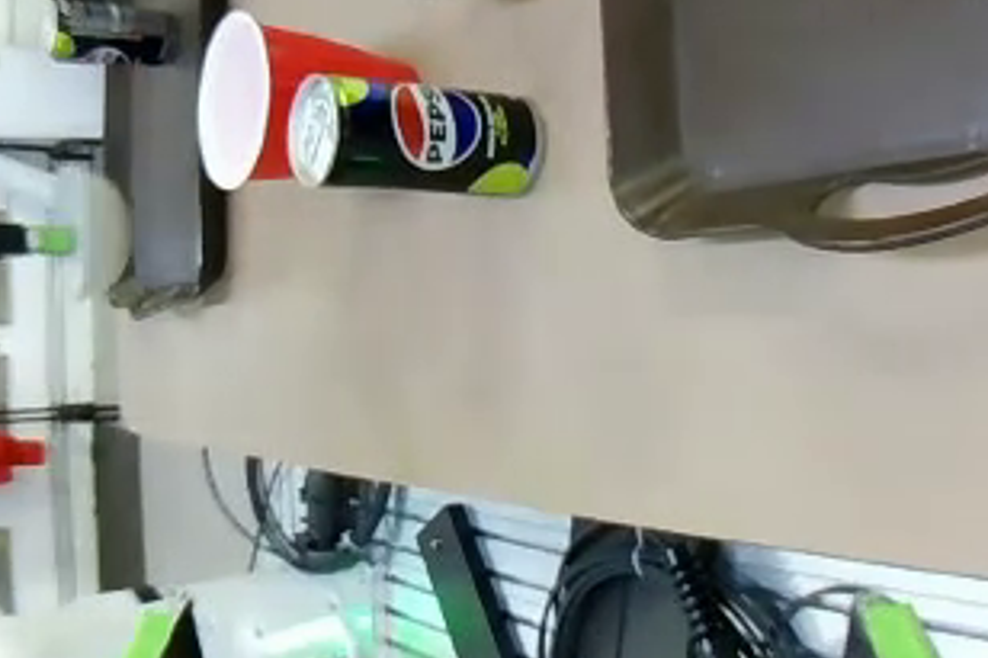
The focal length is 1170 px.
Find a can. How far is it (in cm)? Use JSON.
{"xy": [354, 129], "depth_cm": 50.7}
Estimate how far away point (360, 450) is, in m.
0.732
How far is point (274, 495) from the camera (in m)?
1.130
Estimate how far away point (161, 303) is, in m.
1.041
